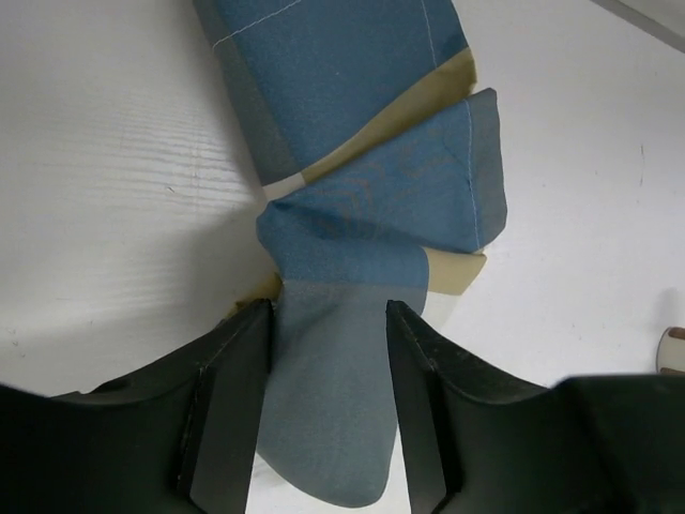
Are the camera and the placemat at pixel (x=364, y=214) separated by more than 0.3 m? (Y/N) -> N
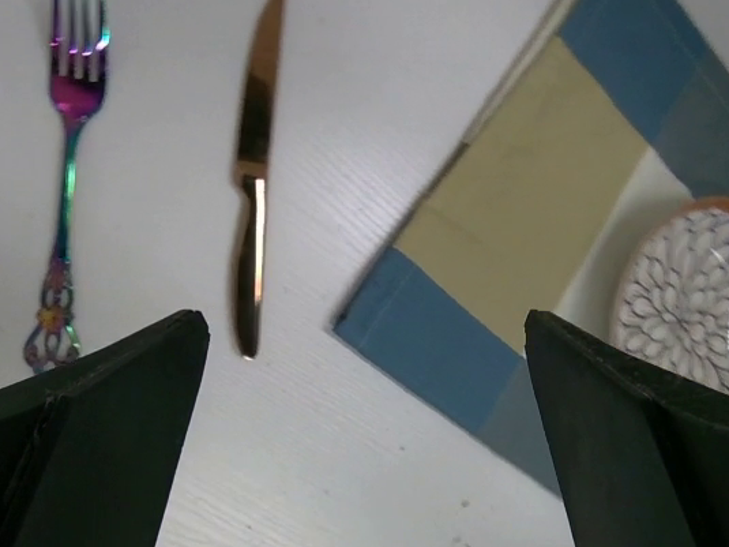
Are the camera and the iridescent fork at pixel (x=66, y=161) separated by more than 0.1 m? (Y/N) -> Y
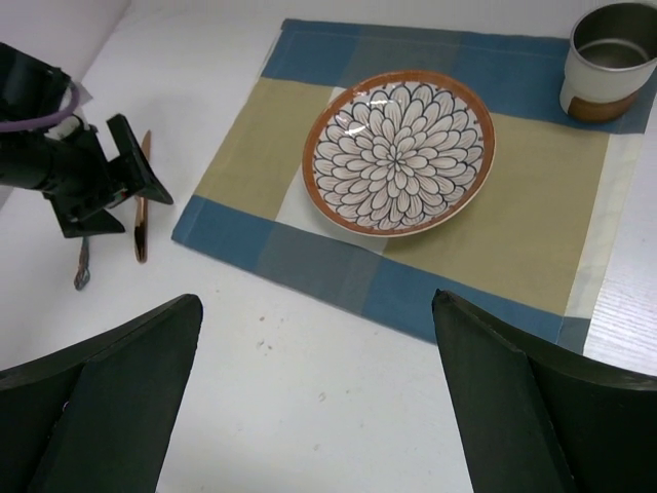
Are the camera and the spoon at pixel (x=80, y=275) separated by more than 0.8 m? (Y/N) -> N
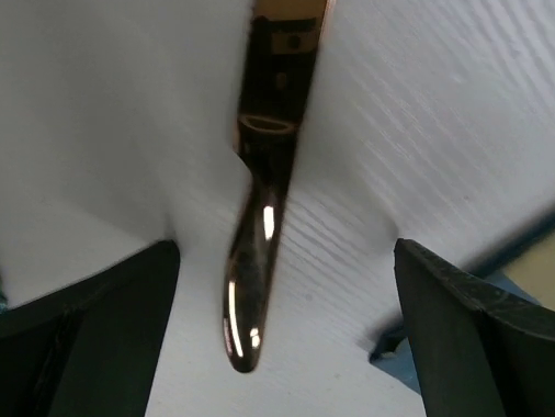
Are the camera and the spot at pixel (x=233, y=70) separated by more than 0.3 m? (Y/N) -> N
